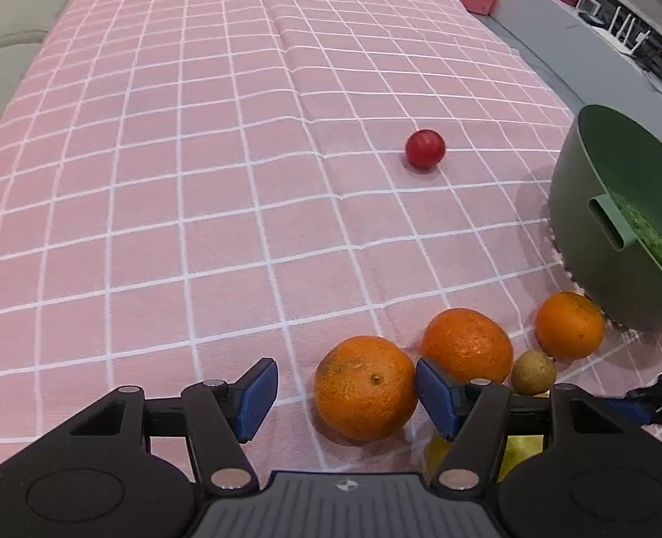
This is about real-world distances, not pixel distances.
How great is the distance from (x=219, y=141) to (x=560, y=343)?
10.09 inches

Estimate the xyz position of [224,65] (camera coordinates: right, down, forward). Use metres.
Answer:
(-0.097, -0.183, 0.309)

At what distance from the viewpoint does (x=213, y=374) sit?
0.586ft

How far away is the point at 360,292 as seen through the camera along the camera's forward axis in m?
0.214

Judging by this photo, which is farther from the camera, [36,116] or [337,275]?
[36,116]

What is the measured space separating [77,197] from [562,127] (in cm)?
46.3

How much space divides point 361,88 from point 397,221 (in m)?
0.149

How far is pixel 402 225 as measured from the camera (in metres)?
0.243

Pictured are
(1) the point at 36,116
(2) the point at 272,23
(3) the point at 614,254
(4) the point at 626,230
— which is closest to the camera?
(4) the point at 626,230

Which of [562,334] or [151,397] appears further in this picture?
[562,334]

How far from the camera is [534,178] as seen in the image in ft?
0.977

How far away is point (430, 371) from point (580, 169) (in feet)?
0.557

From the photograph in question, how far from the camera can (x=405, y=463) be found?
0.169 metres

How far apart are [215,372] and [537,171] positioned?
0.302 metres

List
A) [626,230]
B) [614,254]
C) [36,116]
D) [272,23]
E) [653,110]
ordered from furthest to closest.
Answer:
1. [653,110]
2. [272,23]
3. [36,116]
4. [614,254]
5. [626,230]

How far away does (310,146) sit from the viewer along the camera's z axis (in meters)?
0.264

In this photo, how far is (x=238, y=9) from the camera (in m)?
0.380

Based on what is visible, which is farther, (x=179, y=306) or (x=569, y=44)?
(x=569, y=44)

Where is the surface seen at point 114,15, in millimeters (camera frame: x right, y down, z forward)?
(-279, -321, 360)

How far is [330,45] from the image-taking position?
35.3 cm

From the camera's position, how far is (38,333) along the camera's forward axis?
0.556ft

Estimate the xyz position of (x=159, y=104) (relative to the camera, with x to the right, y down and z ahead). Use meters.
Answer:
(-0.139, -0.132, 0.272)

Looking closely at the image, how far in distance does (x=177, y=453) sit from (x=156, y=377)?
0.039 meters
